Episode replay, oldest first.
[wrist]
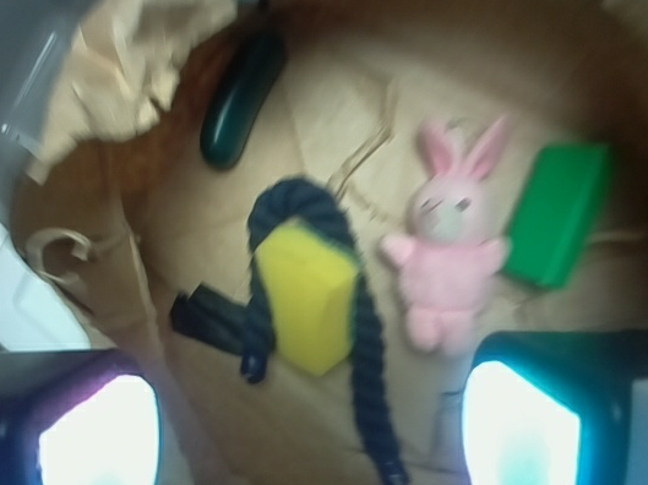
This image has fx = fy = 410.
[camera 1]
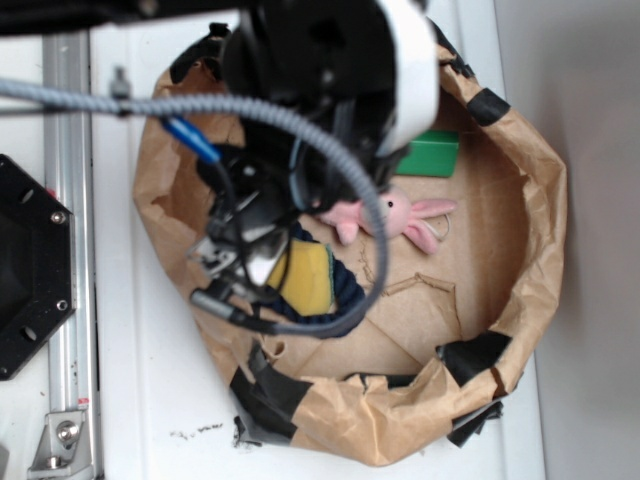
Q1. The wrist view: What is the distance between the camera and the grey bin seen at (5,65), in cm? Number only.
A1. 26.2

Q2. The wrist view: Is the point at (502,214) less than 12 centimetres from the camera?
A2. no

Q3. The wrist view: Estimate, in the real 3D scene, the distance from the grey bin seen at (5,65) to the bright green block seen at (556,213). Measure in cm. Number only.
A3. 36.5

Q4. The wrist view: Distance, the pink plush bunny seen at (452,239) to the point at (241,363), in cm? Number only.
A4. 11.3

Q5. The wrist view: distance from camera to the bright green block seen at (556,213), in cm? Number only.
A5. 17.7

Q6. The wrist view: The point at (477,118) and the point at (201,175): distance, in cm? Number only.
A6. 14.5

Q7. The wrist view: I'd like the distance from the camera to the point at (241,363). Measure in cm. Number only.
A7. 19.4

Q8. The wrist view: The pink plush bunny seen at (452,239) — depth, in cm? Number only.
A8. 17.4

